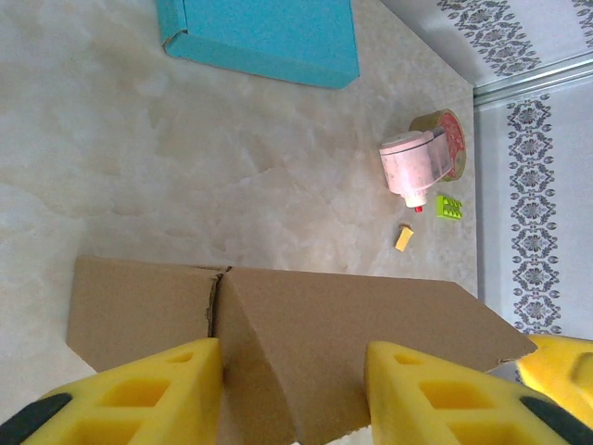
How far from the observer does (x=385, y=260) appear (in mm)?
439

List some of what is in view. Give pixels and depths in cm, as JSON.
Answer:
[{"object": "pink tape dispenser", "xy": [412, 167], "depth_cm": 40.6}, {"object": "small green block", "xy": [449, 205], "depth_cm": 55.2}]

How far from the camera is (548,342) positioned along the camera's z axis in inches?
7.58

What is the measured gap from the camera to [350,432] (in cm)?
7.9

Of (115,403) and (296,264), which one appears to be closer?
(115,403)

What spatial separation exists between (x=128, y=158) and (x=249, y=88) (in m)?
0.124

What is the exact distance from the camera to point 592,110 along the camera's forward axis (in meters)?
0.612

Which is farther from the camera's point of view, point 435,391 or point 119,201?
point 119,201

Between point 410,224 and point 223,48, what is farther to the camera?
point 410,224

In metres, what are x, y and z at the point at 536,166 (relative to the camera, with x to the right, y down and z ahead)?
(0.451, -0.109, 0.662)

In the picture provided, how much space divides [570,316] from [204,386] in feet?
2.382

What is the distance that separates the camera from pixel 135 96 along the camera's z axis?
24.0cm

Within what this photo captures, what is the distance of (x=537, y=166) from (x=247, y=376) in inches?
29.51

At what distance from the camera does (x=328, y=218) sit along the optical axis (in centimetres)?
36.9

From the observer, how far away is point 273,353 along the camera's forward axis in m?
0.087

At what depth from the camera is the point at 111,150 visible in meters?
0.228

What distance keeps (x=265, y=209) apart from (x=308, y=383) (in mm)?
235

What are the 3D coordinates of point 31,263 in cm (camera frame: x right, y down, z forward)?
(-14.0, 2.1, 19.6)
